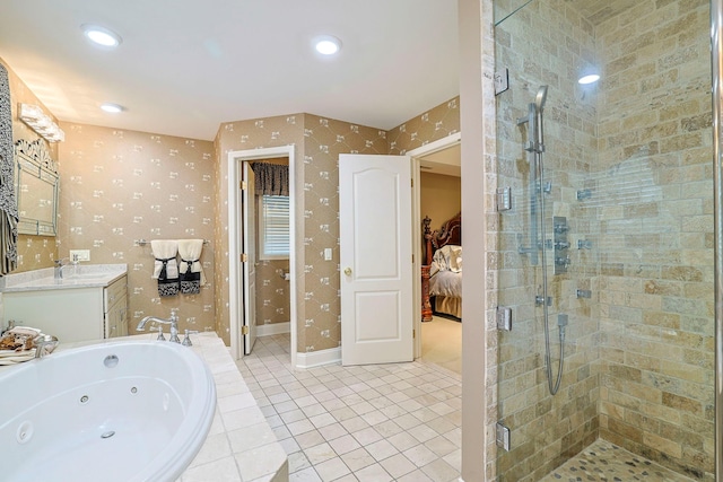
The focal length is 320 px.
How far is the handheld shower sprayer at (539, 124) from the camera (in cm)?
158.4
